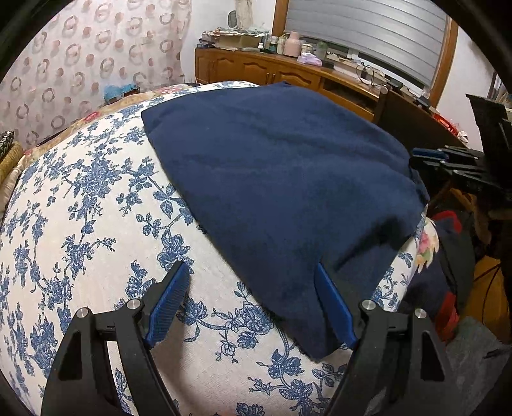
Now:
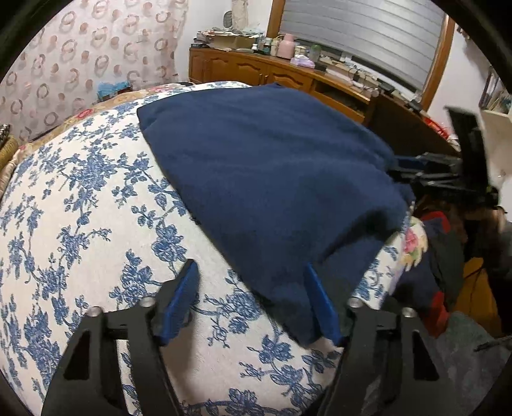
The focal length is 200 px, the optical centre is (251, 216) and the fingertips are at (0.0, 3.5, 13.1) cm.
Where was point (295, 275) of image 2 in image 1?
[307, 285]
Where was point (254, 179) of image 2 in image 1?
[264, 185]
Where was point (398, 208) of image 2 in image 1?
[414, 211]
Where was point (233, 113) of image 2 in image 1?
[240, 114]
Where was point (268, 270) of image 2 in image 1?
[278, 282]
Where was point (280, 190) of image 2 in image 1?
[292, 197]
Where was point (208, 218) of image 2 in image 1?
[216, 226]
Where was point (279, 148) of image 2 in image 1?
[289, 151]
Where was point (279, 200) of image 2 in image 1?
[291, 207]
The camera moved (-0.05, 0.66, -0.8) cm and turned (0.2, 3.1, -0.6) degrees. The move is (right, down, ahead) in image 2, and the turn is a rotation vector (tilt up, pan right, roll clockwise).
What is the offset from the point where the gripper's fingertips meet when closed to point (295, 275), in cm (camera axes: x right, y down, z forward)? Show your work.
Same point in image 1: (307, 285)
Lens distortion: too large to triangulate
Depth by eye ≈ 12.2 cm
Right of the camera ≈ 2.8 cm
Down from the camera ≈ 3.8 cm
Offset = (right, down, depth) - fingertips = (2.8, 3.8, 12.2) - (0.0, 3.5, 13.1) = (2.8, 0.3, -0.9) cm
Between the fingers? maybe
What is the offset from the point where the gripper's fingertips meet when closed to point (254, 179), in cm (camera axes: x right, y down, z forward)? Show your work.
Same point in image 1: (264, 185)
Lens distortion: small
Without the rotation = (264, 185) rotated by (-0.2, -3.1, 0.6) degrees = (253, 186)
Parallax in y = 186 - 179 = 7 px, too small to triangulate
Depth by eye ≈ 15.3 cm
Right of the camera = (x - centre x) × depth / focal length = (254 - 251) × 15.3 / 200 = 0.2 cm
Down from the camera = (y - centre y) × depth / focal length = (179 - 216) × 15.3 / 200 = -2.8 cm
Offset = (right, down, depth) - fingertips = (0.2, -2.8, 15.3) - (0.0, 3.5, 13.1) = (0.2, -6.3, 2.2) cm
Between the fingers? no
